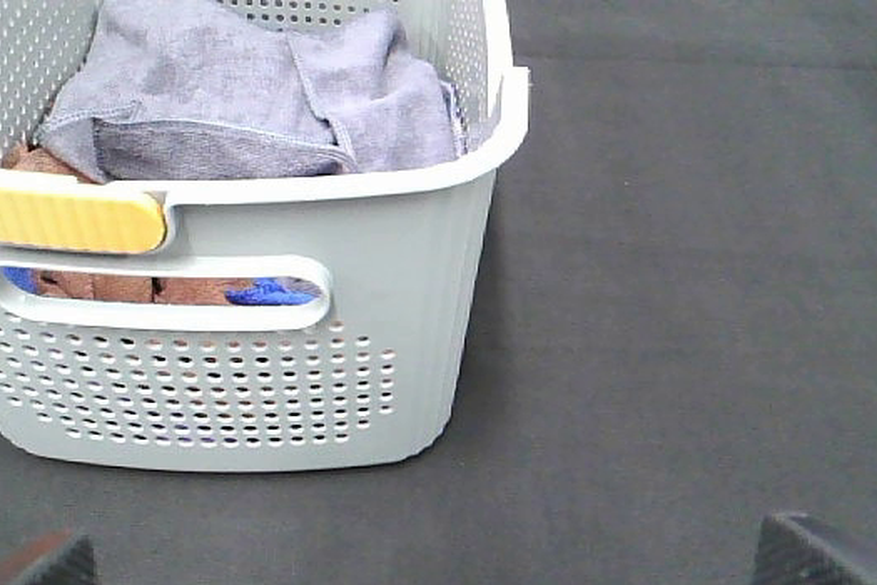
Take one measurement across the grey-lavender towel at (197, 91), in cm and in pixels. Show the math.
Real size ~ 23.2 cm
Opposite edges: (60, 91), (448, 91)
Size in pixels = 448 - 60 = 388 px
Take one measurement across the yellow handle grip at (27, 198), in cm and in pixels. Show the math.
Real size ~ 2.5 cm
Opposite edges: (22, 247), (30, 172)
Size in pixels = sqrt((30 - 22)**2 + (247 - 172)**2) = 75 px
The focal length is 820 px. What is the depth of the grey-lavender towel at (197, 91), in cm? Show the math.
Distance from the camera = focal length * real size / size in pixels = 820 * 23.2 / 388 = 49.0 cm
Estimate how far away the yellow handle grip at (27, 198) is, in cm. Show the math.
Distance from the camera = focal length * real size / size in pixels = 820 * 2.5 / 75 = 27.3 cm
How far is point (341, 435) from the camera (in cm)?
39.0
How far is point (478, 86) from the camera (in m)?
0.410
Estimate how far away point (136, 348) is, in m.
0.324
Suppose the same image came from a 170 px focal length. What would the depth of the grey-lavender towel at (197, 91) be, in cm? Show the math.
Distance from the camera = focal length * real size / size in pixels = 170 * 23.2 / 388 = 10.2 cm
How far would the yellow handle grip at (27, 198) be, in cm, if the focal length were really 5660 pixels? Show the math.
Distance from the camera = focal length * real size / size in pixels = 5660 * 2.5 / 75 = 188.7 cm
